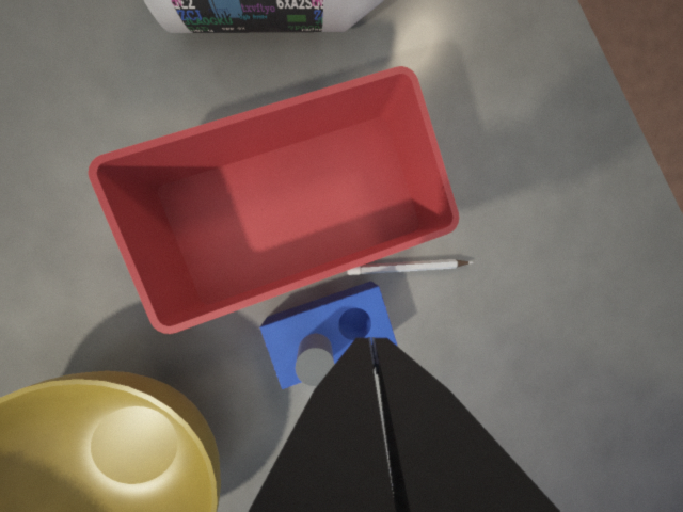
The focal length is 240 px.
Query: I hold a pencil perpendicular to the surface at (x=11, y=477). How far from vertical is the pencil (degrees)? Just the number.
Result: 54
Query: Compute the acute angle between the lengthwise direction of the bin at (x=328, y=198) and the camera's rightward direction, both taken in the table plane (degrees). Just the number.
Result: 19
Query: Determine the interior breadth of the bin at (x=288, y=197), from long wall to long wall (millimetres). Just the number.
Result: 97
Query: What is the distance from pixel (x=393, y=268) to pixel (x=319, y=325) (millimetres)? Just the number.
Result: 75
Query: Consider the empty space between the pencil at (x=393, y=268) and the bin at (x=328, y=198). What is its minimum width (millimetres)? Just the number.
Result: 4
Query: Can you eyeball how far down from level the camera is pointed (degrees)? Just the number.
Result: 84
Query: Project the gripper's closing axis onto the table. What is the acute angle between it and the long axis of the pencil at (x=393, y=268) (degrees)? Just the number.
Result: 2
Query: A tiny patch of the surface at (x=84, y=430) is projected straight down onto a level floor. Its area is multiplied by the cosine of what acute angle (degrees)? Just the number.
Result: 6
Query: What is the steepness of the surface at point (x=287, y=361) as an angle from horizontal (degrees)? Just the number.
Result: 0
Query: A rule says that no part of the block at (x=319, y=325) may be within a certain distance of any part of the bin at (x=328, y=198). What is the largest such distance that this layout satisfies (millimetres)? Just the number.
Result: 21
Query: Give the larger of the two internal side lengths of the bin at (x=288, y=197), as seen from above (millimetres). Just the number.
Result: 186
